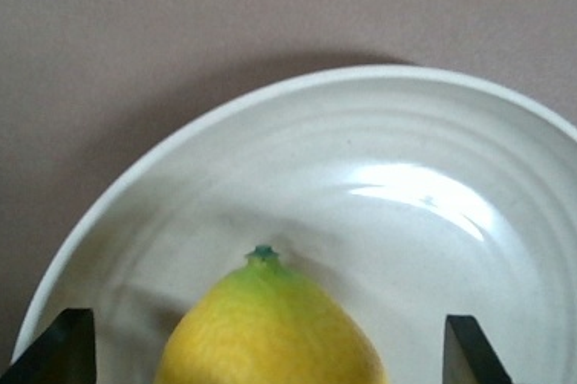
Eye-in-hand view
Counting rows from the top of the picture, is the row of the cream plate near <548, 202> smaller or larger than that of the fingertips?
smaller
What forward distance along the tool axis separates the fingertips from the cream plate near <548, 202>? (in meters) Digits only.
0.020
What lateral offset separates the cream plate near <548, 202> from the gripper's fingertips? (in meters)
right by 0.084
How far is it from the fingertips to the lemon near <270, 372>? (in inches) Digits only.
1.4
